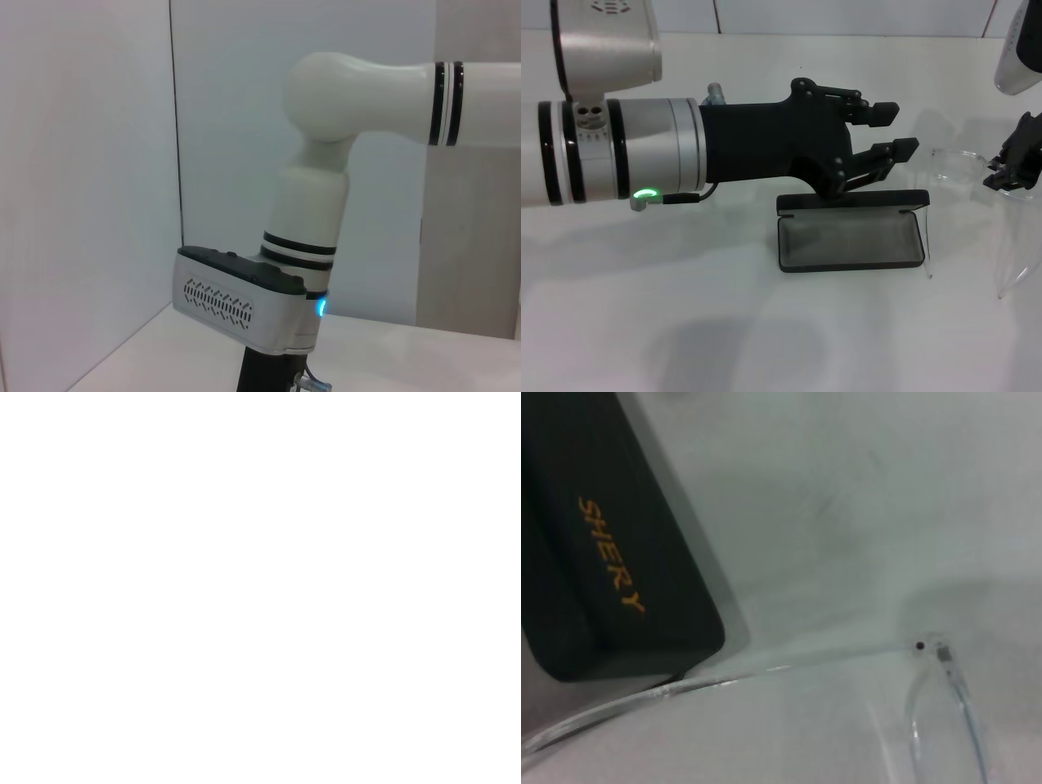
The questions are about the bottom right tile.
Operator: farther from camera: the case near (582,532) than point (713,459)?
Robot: No.
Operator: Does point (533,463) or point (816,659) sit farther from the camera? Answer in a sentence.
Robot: The farther one is point (816,659).
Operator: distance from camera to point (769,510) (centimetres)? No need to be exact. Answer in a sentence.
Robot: Its depth is about 23 cm.
